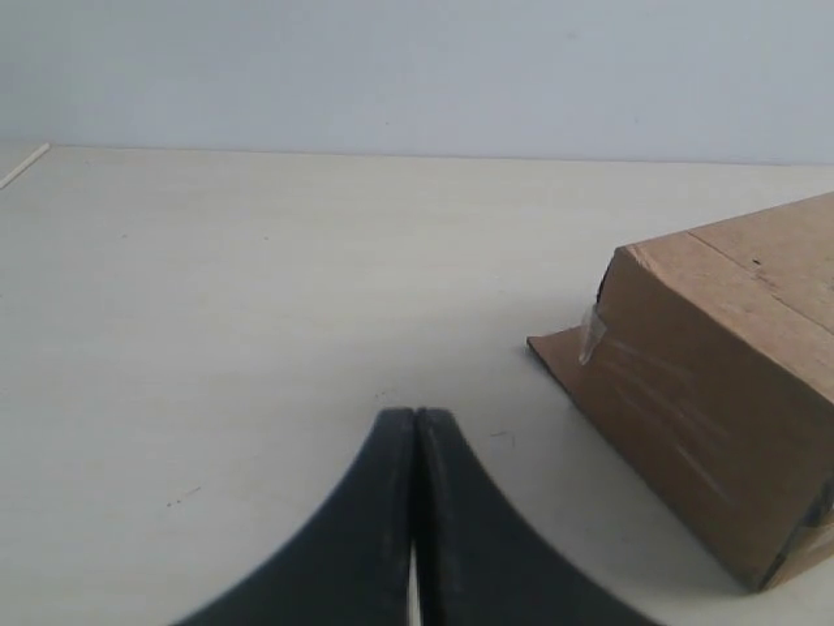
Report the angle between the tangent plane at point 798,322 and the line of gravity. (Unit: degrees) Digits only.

90

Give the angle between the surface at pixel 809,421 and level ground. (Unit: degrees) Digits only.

83

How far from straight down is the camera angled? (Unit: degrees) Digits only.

53

